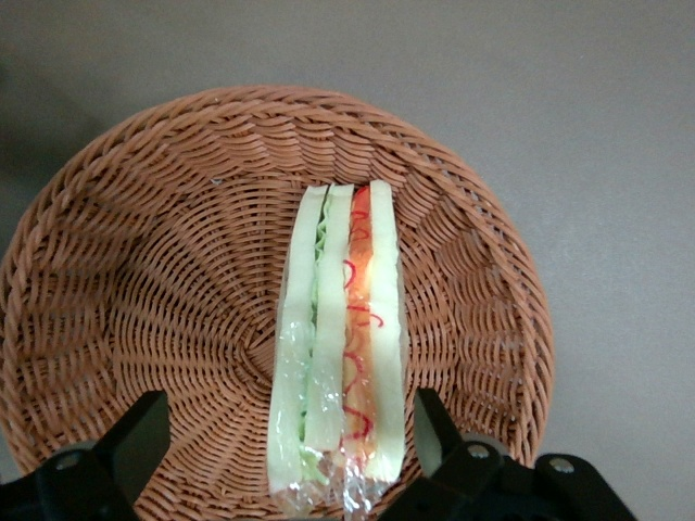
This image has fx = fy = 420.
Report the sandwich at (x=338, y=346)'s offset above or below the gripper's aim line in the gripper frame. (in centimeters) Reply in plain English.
A correction of 2.1 cm up.
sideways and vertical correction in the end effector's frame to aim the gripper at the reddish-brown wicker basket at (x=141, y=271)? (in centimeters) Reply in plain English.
Move 11.2 cm left and 3.4 cm up.
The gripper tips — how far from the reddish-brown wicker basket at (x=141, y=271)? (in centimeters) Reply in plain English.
14.9 cm away.
